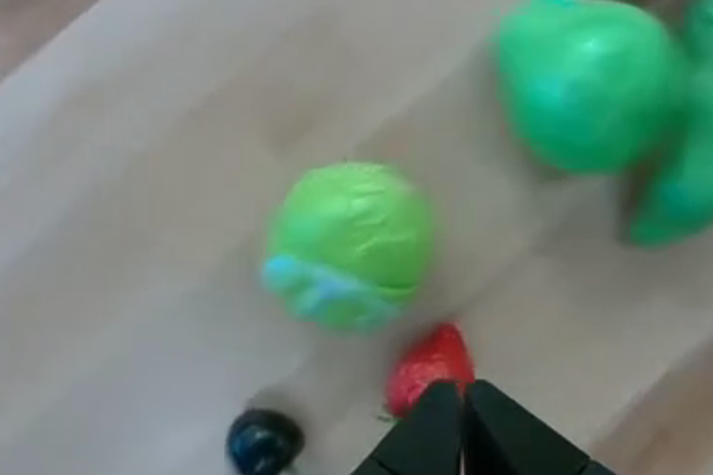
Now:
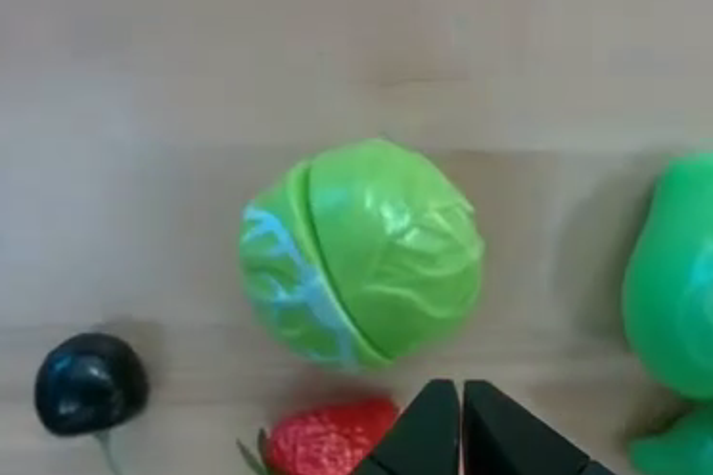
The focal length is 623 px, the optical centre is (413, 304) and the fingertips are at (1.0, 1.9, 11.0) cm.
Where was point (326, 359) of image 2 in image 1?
[370, 316]
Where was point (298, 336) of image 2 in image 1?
[341, 316]
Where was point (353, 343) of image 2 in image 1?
[375, 294]
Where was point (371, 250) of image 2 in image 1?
[339, 231]
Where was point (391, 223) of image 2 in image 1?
[339, 209]
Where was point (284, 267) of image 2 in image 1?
[301, 280]
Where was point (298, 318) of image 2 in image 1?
[331, 305]
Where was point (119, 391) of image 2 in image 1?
[281, 437]
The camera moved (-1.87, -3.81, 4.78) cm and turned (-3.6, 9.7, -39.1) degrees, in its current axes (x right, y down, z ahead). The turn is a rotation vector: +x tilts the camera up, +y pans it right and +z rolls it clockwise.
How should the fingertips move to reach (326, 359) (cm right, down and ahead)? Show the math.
Match in image 1: (370, 316)
Lens distortion: small
Without the rotation = (370, 316) rotated by (3.6, -9.7, 39.1) degrees = (285, 214)
Shift in y = 214 - 359 = -145 px
Pixels from centre = 214 - 304 = -90 px
Depth = (focal length × move down - pixels from centre × move ahead) / shift = (623 × (-3.81) - (-90) × 4.78) / (-145) = (-2373.63 - (-430.2)) / (-145) = -1943.43 / (-145) = 13.4 cm
Right of the camera = (x - centre x) × depth / focal length = (326 - 413) × 13.4 / 623 = -1.9 cm
Down from the camera = (y - centre y) × depth / focal length = (359 - 304) × 13.4 / 623 = 1.2 cm
Offset = (right, down, depth) - fingertips = (-1.9, 1.2, 13.4) - (1.0, 1.9, 11.0) = (-2.9, -0.7, 2.4) cm
Between the fingers? no
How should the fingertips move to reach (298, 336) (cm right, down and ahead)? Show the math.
Match in image 1: (341, 316)
Lens distortion: small
Without the rotation = (341, 316) rotated by (3.6, -9.7, 39.1) degrees = (261, 194)
Shift in y = 194 - 336 = -142 px
Pixels from centre = 194 - 304 = -110 px
Depth = (focal length × move down - pixels from centre × move ahead) / shift = (623 × (-3.81) - (-110) × 4.78) / (-142) = (-2373.63 - (-525.8)) / (-142) = -1847.83 / (-142) = 13.0 cm
Right of the camera = (x - centre x) × depth / focal length = (298 - 413) × 13.0 / 623 = -2.4 cm
Down from the camera = (y - centre y) × depth / focal length = (336 - 304) × 13.0 / 623 = 0.7 cm
Offset = (right, down, depth) - fingertips = (-2.4, 0.7, 13.0) - (1.0, 1.9, 11.0) = (-3.4, -1.2, 2.0) cm
Between the fingers? no
